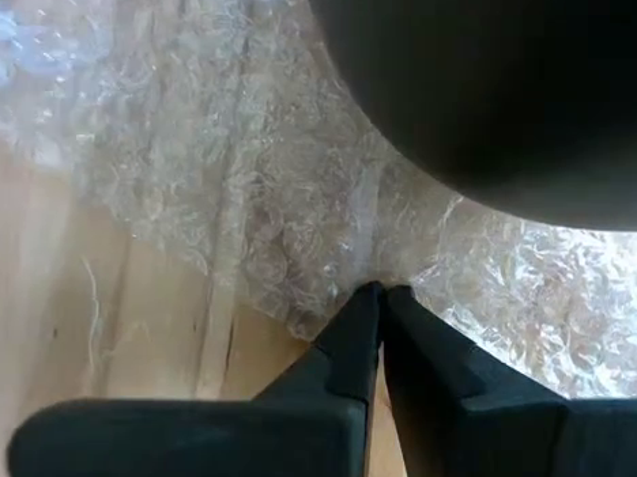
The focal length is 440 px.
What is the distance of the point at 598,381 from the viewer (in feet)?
0.293

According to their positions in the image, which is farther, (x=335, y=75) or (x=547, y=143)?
(x=335, y=75)

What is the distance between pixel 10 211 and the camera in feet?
0.268

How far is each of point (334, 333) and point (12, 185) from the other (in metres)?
0.063

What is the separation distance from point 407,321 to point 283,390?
2.8 centimetres

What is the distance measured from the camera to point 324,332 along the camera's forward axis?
7.2 centimetres

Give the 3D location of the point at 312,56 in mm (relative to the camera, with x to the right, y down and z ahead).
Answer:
(-1, -36, 87)

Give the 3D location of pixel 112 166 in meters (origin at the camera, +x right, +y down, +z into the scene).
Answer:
(-0.037, -0.013, 0.083)

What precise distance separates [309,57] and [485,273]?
0.184ft

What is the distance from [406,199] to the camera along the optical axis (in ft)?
0.296

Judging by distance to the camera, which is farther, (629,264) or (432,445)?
(629,264)

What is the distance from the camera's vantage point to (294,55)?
0.086m

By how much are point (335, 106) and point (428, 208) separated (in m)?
0.028

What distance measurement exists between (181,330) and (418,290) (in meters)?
0.047

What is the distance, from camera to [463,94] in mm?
66

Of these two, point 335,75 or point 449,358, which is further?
point 335,75

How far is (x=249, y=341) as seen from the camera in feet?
0.284

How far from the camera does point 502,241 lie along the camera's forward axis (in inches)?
3.52

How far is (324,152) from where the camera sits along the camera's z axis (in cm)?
8.8

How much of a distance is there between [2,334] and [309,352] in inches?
2.26

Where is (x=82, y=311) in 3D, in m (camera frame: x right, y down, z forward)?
(-0.043, 0.013, 0.083)
